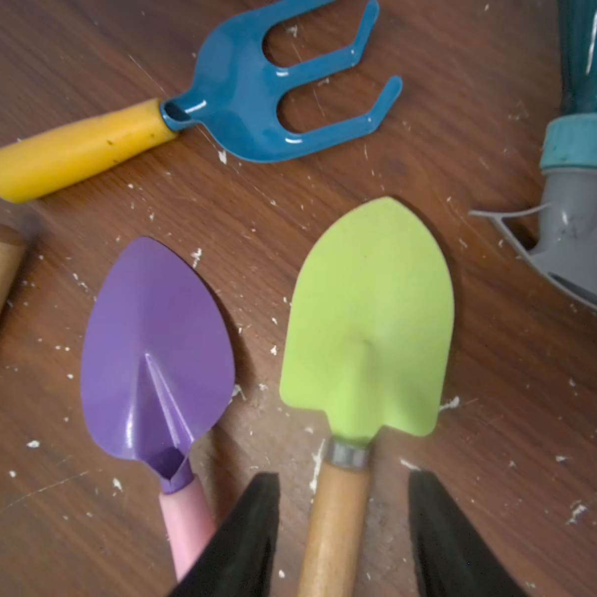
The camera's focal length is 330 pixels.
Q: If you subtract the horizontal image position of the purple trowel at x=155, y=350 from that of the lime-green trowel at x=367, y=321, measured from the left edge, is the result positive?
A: Yes
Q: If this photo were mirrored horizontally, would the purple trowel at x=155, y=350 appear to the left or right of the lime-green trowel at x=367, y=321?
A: Right
